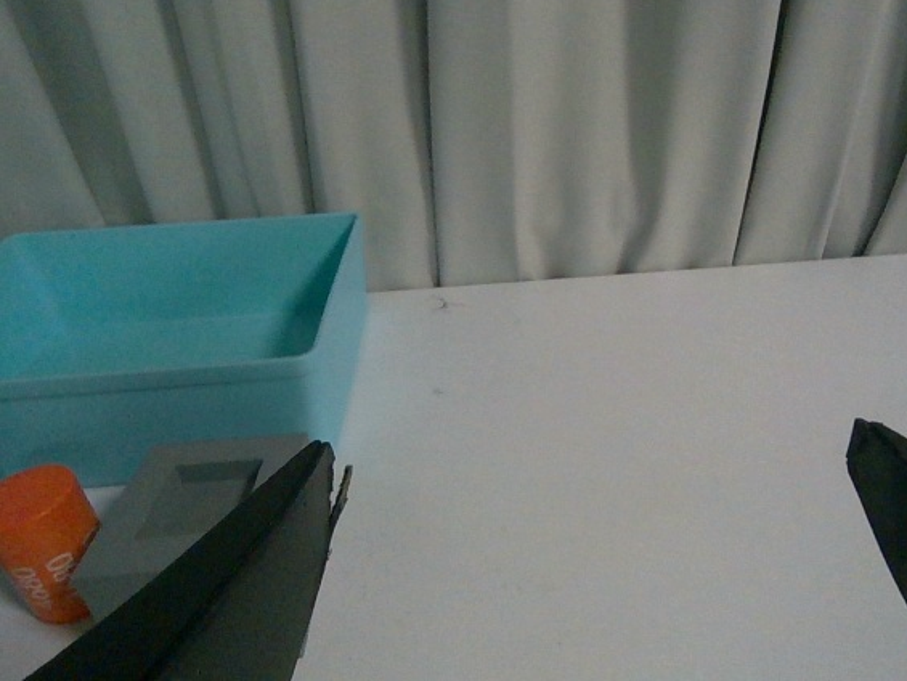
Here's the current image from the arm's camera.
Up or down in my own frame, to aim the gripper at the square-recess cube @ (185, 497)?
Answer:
Shift down.
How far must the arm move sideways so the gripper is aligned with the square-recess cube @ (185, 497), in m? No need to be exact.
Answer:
It's 0.19 m left.
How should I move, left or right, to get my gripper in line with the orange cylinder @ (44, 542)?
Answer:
Left, as far as I can tell.
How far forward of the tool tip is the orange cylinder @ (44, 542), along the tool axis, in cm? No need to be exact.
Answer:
Around 15 cm forward.
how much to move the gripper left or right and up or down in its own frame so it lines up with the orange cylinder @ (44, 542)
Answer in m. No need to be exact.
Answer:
Move 0.26 m left and 0.21 m down.
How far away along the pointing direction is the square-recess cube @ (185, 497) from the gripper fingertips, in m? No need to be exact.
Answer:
It's 0.18 m.
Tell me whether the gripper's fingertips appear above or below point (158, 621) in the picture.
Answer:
In the picture, the gripper's fingertips are above point (158, 621).
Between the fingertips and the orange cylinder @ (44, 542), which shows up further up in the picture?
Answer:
In the picture, the fingertips appear further up.
